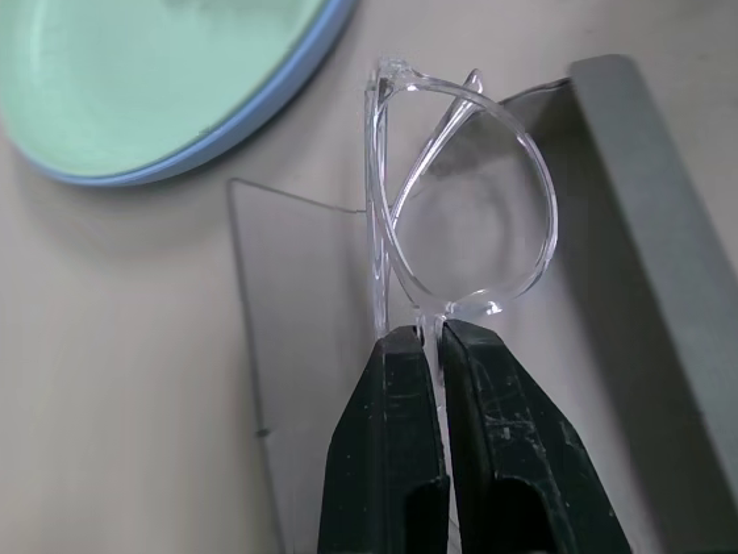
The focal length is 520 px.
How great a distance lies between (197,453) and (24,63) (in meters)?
0.200

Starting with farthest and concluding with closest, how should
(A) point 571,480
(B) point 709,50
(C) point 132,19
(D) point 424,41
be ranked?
(C) point 132,19
(D) point 424,41
(B) point 709,50
(A) point 571,480

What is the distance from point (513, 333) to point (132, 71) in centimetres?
19.4

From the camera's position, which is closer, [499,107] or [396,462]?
[396,462]

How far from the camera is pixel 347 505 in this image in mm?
60

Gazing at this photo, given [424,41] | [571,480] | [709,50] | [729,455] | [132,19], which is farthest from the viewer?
[132,19]

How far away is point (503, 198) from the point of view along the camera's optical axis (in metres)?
0.152

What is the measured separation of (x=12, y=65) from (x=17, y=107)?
26 mm

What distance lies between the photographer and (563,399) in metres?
0.130

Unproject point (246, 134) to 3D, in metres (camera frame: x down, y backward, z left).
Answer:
(-0.051, -0.185, 0.043)

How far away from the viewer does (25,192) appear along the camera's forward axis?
24.9 cm

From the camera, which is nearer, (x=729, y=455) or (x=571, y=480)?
(x=571, y=480)

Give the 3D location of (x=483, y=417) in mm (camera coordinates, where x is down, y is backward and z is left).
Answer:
(19, -68, -15)

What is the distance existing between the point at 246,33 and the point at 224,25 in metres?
0.015

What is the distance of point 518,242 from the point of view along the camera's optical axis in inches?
5.80

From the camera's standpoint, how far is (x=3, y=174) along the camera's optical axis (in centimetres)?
26.0

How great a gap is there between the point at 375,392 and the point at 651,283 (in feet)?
0.210

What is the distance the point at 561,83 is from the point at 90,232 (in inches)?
7.67

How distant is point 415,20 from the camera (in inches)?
7.11

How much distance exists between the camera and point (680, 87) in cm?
14.1

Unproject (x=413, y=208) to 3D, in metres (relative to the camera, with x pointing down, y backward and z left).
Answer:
(-0.021, -0.161, -0.014)

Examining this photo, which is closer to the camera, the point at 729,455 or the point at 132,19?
the point at 729,455

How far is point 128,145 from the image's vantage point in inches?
8.29
